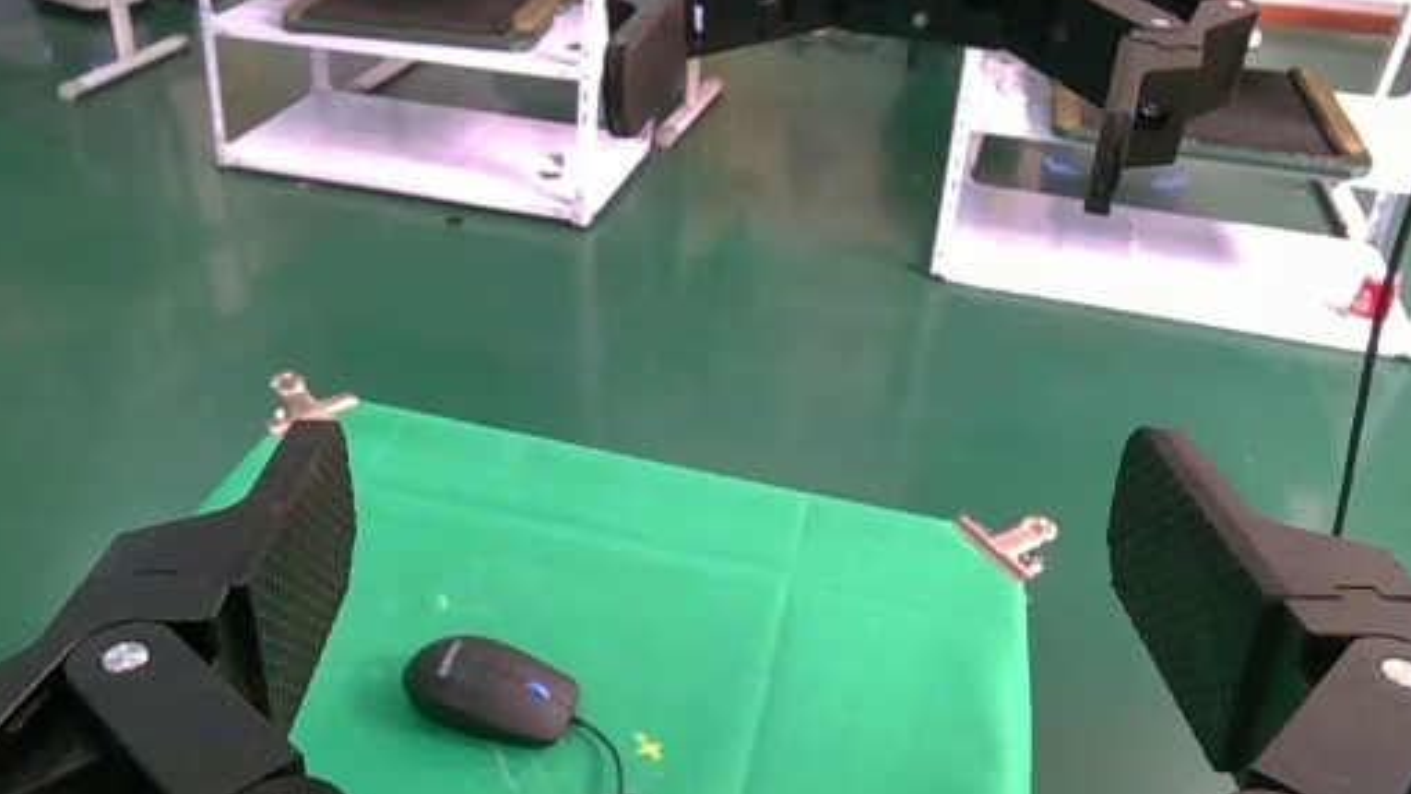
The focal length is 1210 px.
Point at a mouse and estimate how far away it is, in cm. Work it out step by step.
Pixel: (480, 684)
Opposite edges: (409, 663), (572, 717)
Span in pixels = √((572 - 409)² + (717 - 663)²) = 172 px
Actual span ≈ 10.3 cm
Depth = focal length × actual span / span in pixels = 1210 × 10.3 / 172 = 72.5 cm
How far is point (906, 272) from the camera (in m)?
2.673
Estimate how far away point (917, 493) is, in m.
2.029
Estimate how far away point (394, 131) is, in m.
3.112
